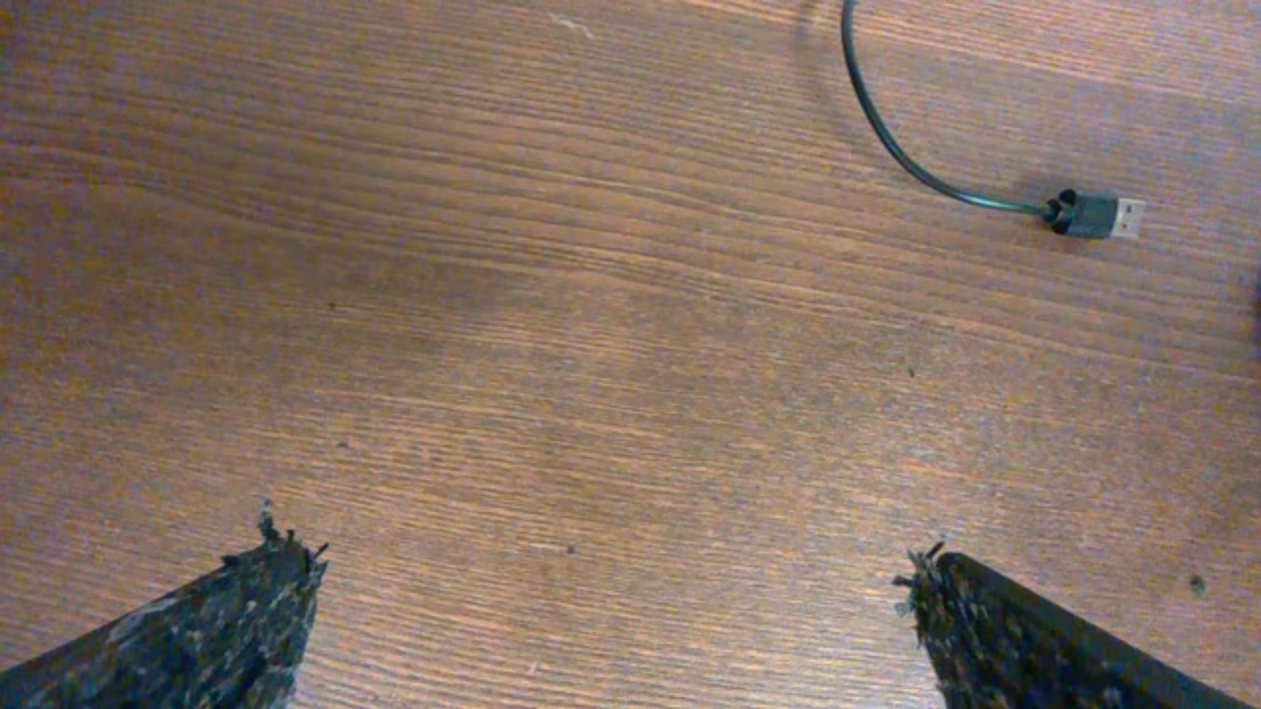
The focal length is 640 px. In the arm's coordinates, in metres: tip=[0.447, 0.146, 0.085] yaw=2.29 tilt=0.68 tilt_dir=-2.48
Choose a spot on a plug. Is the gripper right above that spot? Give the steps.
Plug: pixel (1092, 215)
Going straight down, the gripper lands at: (612, 541)
Offset right in the picture ~ 0.157 m
Offset up in the picture ~ 0.105 m
Picture right, in the arm's axes = (cos(yaw), sin(yaw)) = (cos(2.29), sin(2.29)) = (-0.659, 0.752)
Picture up, in the arm's axes = (-sin(yaw), cos(yaw)) = (-0.752, -0.659)
Move = offset right * picture right + offset up * picture up = 0.157 * (-0.659, 0.752) + 0.105 * (-0.752, -0.659) = (-0.182, 0.049) m
Goal = tip + move = (0.447, 0.146) + (-0.182, 0.049) = (0.265, 0.195) m
Distance to move = sqrt((-0.182)**2 + 0.049**2) = 0.188 m
Lined up (within 0.02 m)? 0.188 >= 0.02, so no
